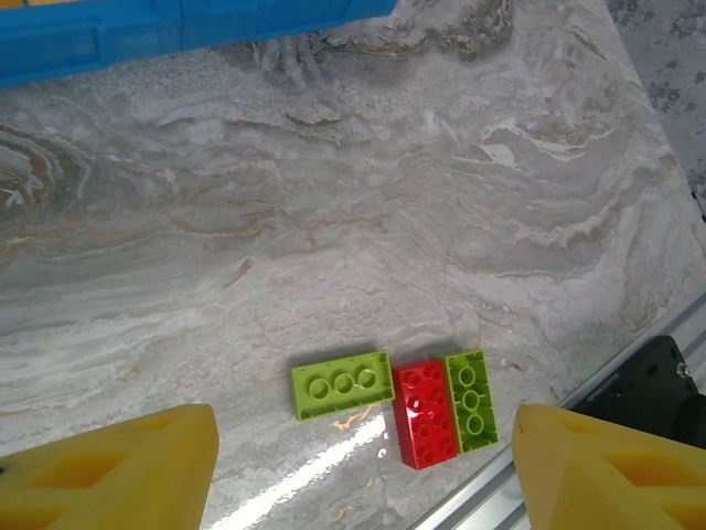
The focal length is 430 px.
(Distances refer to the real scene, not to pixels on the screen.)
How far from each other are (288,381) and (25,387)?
135mm

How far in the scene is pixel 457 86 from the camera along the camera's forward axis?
0.357 meters

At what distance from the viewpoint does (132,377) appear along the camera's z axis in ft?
0.771

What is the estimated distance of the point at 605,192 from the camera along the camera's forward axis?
406 mm

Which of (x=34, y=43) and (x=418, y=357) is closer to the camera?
(x=34, y=43)

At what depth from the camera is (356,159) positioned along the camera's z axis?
31.0 cm

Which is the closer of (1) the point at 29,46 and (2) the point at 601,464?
(2) the point at 601,464

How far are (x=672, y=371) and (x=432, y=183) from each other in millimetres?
280

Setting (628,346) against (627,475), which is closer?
(627,475)

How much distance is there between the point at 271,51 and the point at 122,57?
101mm

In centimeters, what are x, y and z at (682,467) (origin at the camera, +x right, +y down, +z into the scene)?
(4.9, 3.1, 6.5)

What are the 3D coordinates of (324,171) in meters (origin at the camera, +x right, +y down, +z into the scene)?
(-0.023, -0.065, 0.299)

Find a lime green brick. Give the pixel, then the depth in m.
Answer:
[342,384], 0.271 m

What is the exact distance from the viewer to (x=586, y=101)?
41.6cm

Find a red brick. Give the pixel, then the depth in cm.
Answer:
(427, 413), 27.8 cm

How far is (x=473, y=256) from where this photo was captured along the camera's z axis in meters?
0.335

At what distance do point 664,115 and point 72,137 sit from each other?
0.612 m

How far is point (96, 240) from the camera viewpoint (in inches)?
9.40

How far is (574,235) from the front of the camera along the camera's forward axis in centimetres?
38.1
